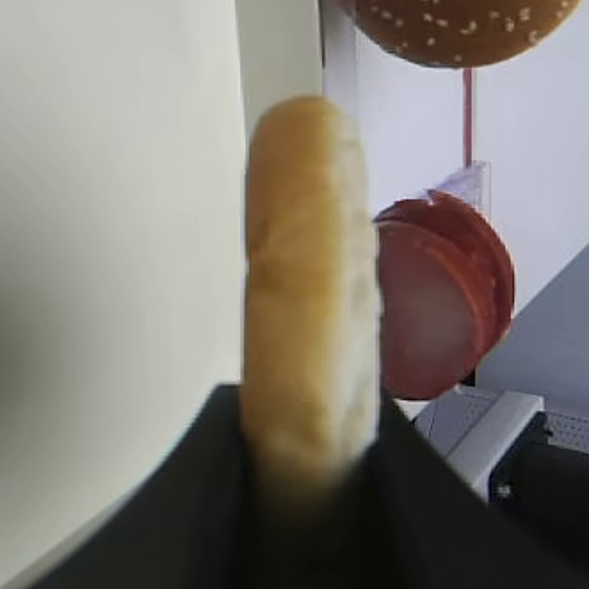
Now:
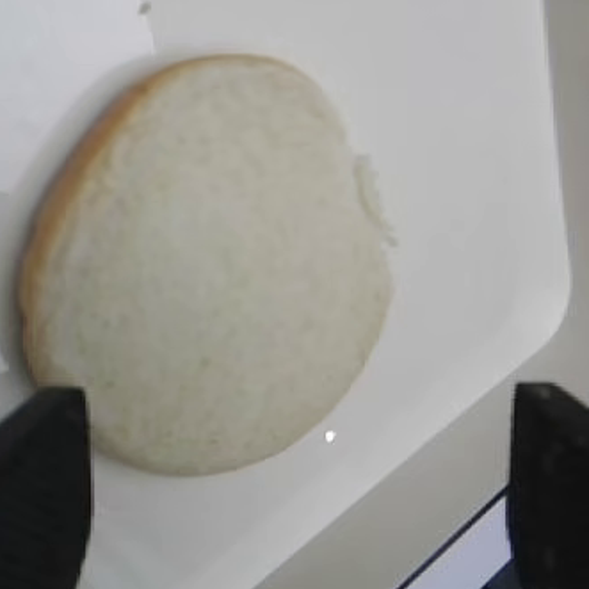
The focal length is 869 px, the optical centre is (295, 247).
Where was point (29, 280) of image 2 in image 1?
out of view
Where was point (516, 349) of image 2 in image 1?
hidden
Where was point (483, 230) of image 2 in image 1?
[178, 288]
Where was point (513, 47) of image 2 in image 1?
[212, 109]
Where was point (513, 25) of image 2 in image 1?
[212, 88]
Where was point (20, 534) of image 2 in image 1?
on the gripper
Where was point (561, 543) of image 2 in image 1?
on the gripper
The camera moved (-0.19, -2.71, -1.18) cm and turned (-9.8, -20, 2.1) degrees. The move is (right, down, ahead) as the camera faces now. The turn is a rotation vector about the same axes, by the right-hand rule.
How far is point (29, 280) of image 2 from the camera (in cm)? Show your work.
In image 1: out of view, so can't triangulate
Depth ≈ 17.0 cm
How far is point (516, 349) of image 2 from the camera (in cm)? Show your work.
In image 1: hidden, so can't triangulate
Depth ≈ 28.3 cm
